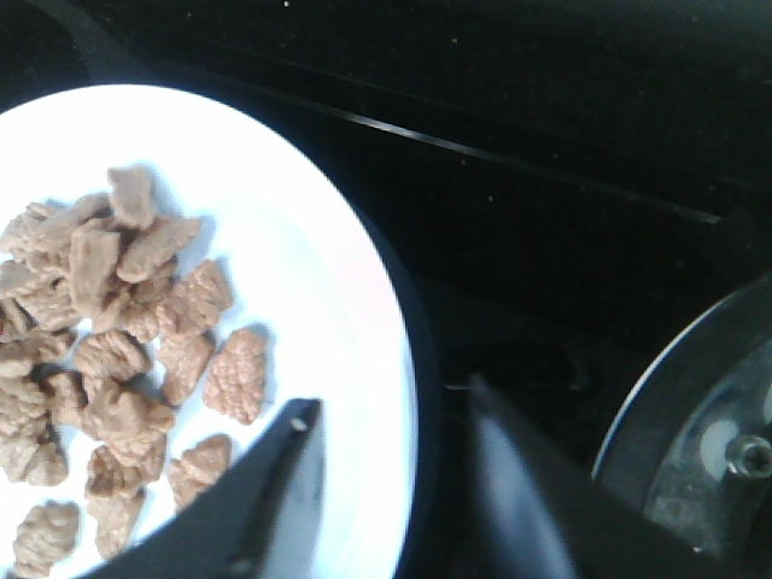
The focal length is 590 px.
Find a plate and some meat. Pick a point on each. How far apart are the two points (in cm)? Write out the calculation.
Plate: pixel (350, 290), depth ≈ 14.2 cm
Meat: pixel (109, 351), depth ≈ 17.8 cm
Offset in the image plane ≈ 7.6 cm
Depth offset = 17.8 - 14.2 = 3.6 cm
Total distance = sqrt(offset in the image plane^2 + depth offset^2) = sqrt(7.6^2 + 3.6^2) = 8.4 cm
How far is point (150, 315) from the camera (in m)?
0.176
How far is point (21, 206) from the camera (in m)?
0.192
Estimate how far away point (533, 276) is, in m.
0.159
